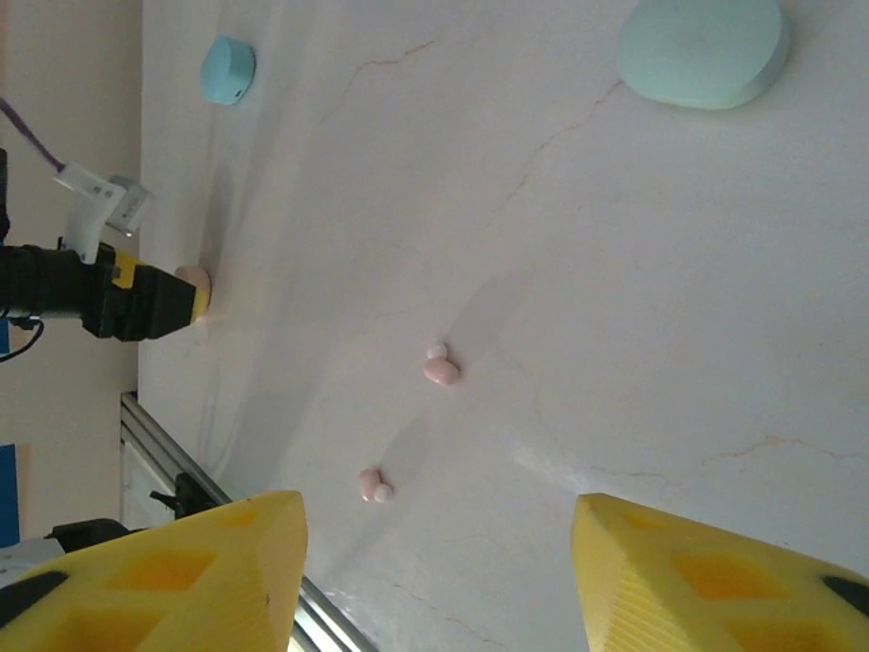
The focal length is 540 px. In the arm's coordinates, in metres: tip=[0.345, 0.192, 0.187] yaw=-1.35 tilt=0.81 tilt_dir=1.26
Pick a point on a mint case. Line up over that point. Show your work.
Mint case: pixel (705, 52)
Spot straight below the gripper: (715, 380)
Offset right in the picture: about -0.002 m
Offset up in the picture: about 0.123 m
Picture right, in the arm's axes = (cos(yaw), sin(yaw)) = (cos(-1.35), sin(-1.35)) = (0.219, -0.976)
Picture up, in the arm's axes = (-sin(yaw), cos(yaw)) = (0.976, 0.219)
Move = offset right * picture right + offset up * picture up = -0.002 * (0.219, -0.976) + 0.123 * (0.976, 0.219) = (0.120, 0.029) m
Goal = tip + move = (0.345, 0.192) + (0.120, 0.029) = (0.465, 0.221) m
Length of the move = sqrt(0.120^2 + 0.029^2) = 0.123 m
Lined up already (within 0.02 m)? 0.123 >= 0.02, so no
